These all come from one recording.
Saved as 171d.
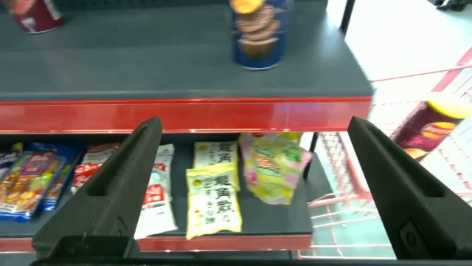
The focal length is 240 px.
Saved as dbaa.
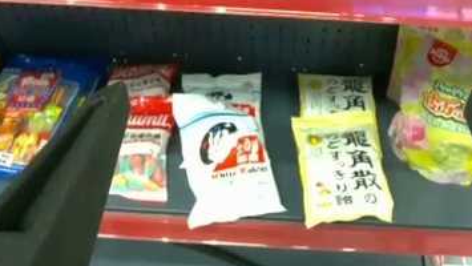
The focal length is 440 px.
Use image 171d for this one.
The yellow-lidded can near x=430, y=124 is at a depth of 43.4 cm.
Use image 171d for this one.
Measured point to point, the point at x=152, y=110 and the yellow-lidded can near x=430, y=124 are 47.5 cm apart.
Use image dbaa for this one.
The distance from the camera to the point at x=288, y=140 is 67.5 cm.
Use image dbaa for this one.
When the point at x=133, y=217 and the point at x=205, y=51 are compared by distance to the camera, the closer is the point at x=133, y=217.
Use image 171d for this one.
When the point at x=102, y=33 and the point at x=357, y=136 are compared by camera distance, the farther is the point at x=102, y=33.
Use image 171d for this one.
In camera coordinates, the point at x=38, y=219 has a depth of 59.1 cm.
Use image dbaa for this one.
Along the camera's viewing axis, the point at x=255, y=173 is 60.5 cm out.
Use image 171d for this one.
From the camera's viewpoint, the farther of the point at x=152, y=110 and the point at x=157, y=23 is the point at x=157, y=23.
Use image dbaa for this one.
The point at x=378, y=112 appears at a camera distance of 70.2 cm.
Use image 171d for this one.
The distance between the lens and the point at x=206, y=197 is 58.5 cm.
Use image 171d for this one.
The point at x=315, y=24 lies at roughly 39.1 cm from the camera.
